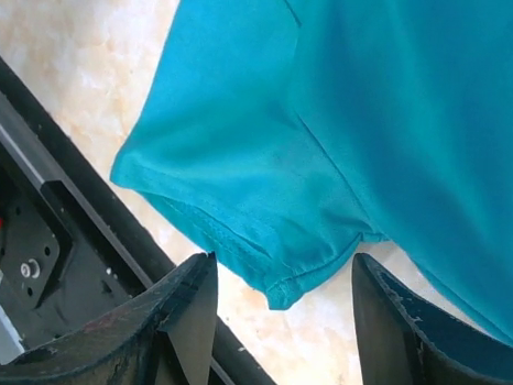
Input: What is the projected distance from the fingertips to the clothing along the approach direction? Round it.
Output: 0.05 m
Input: For alignment with the clothing, is a left correction of the hand required?
Output: no
